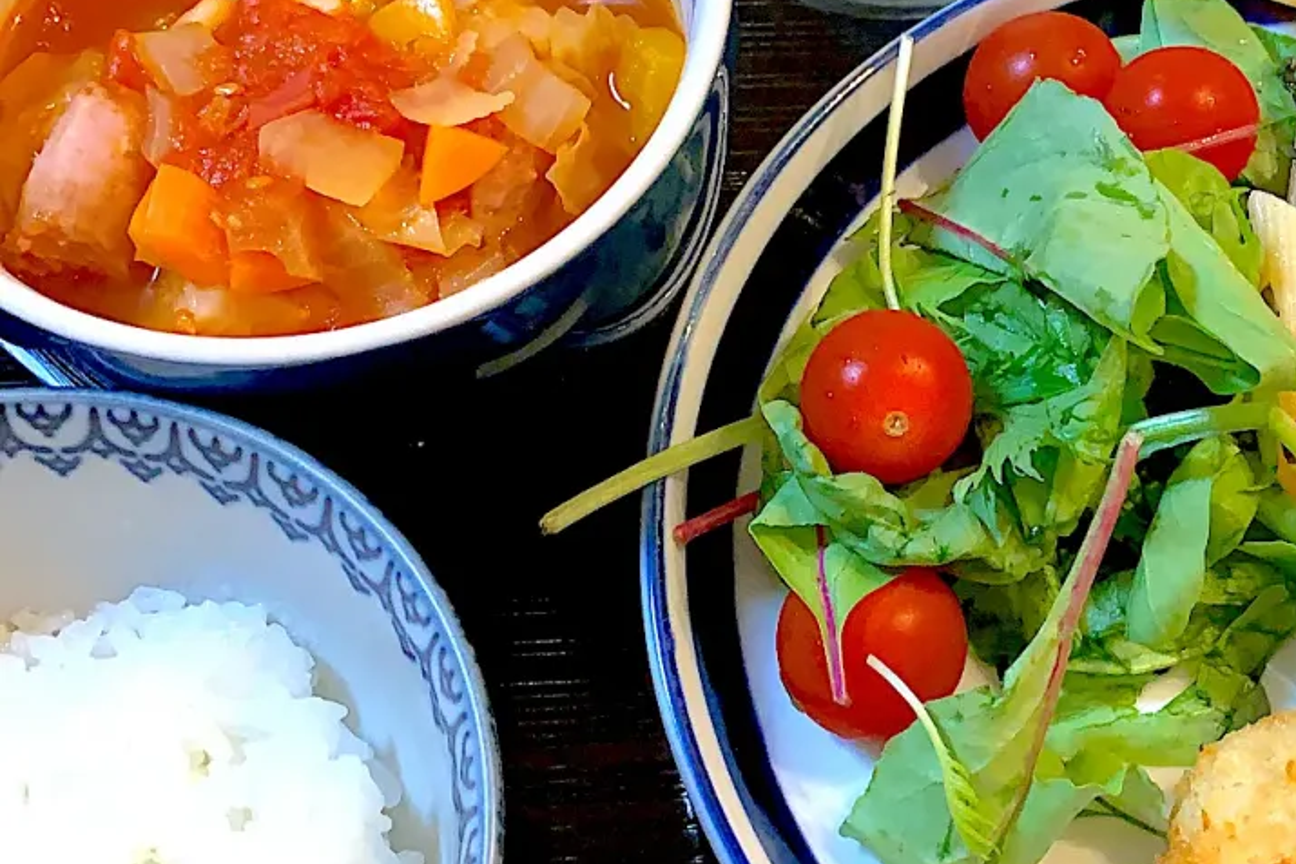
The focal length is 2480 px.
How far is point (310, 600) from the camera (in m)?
0.369
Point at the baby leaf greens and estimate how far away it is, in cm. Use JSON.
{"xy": [1057, 475], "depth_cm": 39.8}
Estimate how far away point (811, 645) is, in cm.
38.7
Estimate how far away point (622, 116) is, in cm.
37.1
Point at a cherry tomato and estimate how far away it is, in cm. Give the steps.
Position in the image: (885, 634)
Edge pixels: (793, 692), (961, 616)
Span in the image = √((961 − 793)² + (692 − 616)²) = 184 px
Real span ≈ 2.9 cm
Depth = focal length × real span / span in the image = 2480 × 2.9 / 184 = 39.1 cm
